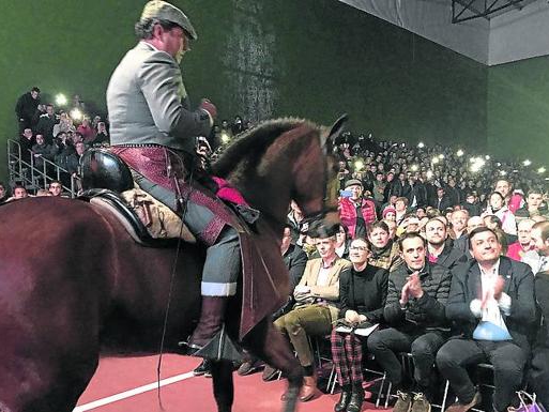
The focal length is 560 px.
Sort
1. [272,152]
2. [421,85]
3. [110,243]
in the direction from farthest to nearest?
[421,85]
[272,152]
[110,243]

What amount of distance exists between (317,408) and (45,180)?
7.06 m

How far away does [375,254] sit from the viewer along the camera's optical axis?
5.13 meters

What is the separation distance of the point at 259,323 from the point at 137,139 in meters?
1.03

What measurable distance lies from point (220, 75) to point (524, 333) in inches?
393

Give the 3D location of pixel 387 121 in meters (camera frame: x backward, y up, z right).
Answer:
(-16.79, 2.55, 3.43)

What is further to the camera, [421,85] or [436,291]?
[421,85]

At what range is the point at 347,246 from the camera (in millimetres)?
6015

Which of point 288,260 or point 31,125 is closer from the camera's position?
point 288,260

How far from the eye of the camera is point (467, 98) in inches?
799

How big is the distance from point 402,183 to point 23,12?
9065 mm

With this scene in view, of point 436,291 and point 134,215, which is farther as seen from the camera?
point 436,291

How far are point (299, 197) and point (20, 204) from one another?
4.73 feet

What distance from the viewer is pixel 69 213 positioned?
2102mm

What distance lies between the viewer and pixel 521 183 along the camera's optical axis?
17.6 m

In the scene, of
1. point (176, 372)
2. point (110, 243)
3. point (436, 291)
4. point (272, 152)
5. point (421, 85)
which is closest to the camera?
point (110, 243)

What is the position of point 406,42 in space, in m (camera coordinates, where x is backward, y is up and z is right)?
(-17.27, 5.09, 4.09)

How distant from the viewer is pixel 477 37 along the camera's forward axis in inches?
810

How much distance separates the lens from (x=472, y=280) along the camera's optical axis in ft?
12.1

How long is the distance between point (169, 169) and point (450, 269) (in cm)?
246

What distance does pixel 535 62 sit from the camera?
20.1m

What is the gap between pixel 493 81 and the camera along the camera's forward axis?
834 inches

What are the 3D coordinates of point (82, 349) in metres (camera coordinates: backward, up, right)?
(-2.02, -0.52, -0.69)
